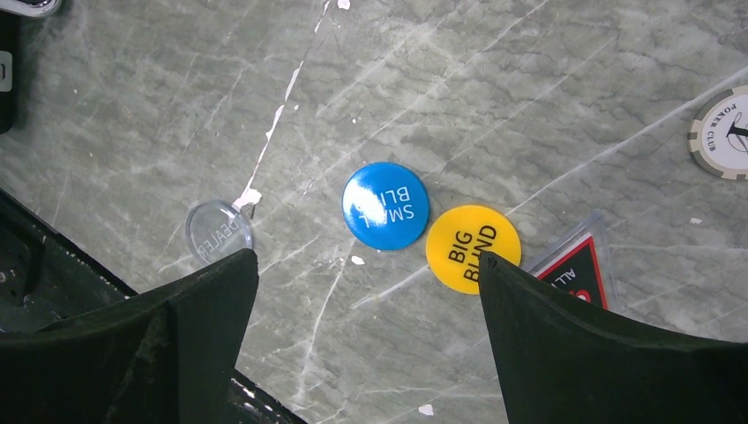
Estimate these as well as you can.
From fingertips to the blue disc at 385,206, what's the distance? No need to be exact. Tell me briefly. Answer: About 7 cm from the blue disc at 385,206.
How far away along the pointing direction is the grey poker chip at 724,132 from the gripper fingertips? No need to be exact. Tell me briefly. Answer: 5 cm from the fingertips.
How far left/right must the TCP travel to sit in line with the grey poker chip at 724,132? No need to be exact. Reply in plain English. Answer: For the grey poker chip at 724,132: 15 cm to the right.
